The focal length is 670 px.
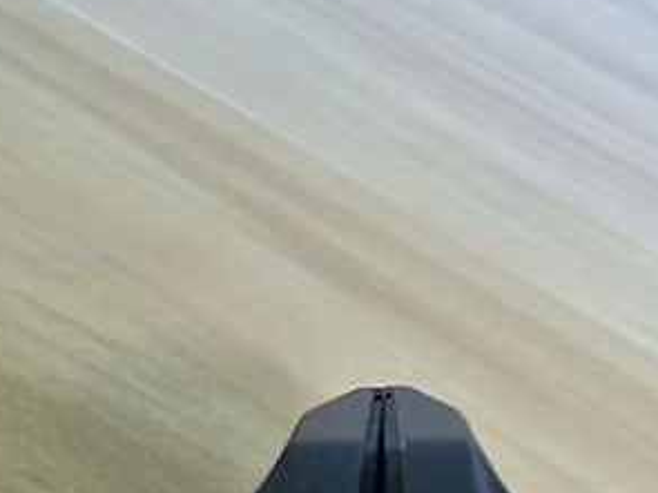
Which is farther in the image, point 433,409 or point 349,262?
point 349,262

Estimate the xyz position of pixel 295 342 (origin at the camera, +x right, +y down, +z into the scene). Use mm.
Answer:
(-7, 20, 141)

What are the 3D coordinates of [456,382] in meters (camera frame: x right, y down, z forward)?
(0.028, 0.030, 0.144)

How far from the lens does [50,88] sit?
18.1cm

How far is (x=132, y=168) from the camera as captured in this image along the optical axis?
16.7 centimetres

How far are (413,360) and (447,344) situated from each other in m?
0.01

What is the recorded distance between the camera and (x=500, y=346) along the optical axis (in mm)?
157

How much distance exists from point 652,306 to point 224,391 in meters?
0.13

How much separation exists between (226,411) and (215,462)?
0.01 meters

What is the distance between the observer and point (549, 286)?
0.18 m

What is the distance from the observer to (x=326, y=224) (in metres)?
0.17

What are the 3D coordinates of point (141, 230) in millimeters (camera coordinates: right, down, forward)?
(-41, -3, 153)

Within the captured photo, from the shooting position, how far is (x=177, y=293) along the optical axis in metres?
0.14

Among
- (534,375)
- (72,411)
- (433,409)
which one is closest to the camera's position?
(433,409)

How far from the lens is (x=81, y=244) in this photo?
5.72 inches

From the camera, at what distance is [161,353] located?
130 millimetres

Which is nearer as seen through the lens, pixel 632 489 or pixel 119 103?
pixel 632 489

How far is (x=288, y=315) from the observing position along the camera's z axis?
0.479ft

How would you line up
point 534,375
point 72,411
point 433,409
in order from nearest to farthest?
point 433,409 → point 72,411 → point 534,375

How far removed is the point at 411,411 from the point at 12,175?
114 millimetres

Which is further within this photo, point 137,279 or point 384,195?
point 384,195

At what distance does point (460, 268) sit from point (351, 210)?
0.107ft

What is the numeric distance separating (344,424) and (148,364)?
62mm
